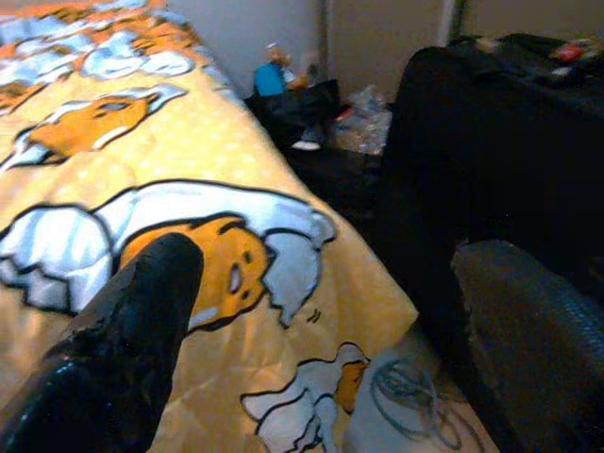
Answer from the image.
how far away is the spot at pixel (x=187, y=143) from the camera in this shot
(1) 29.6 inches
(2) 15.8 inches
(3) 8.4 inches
2
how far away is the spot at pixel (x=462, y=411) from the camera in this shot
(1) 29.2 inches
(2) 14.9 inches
1
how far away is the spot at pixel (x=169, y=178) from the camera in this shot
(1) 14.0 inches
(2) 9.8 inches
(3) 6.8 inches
1
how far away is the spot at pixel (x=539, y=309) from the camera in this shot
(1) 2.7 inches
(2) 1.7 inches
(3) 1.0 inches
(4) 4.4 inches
1
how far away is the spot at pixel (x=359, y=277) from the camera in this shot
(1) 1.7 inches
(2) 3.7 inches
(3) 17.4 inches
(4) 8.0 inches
3
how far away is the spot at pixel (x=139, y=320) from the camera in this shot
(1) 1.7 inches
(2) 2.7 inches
2
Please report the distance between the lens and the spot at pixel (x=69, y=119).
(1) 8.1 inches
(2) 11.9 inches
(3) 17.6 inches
3
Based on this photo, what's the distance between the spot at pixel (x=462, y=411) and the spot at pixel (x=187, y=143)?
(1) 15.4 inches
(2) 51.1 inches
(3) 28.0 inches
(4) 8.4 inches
3
